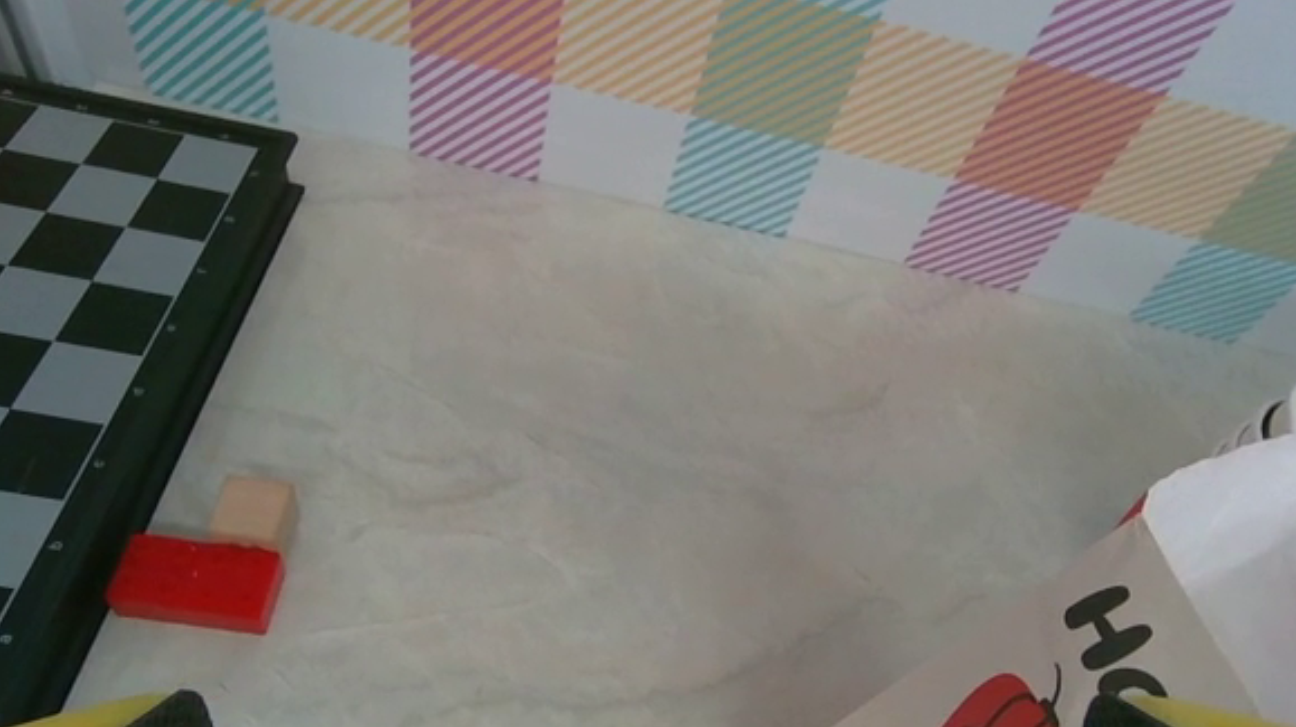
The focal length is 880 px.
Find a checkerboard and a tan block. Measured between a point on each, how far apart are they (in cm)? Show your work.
Checkerboard: pixel (52, 320), depth: about 41.0 cm
Tan block: pixel (256, 508), depth: about 38.8 cm
Difference in the image plane: about 13.7 cm
Depth difference = 41.0 - 38.8 = 2.2 cm
Distance = sqrt(difference in the image plane^2 + depth difference^2) = sqrt(13.7^2 + 2.2^2) = 13.9 cm
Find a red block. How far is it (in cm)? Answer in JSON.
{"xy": [200, 582], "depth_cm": 37.3}
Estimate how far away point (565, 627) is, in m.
0.42
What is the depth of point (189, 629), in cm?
38.0
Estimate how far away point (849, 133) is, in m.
0.55
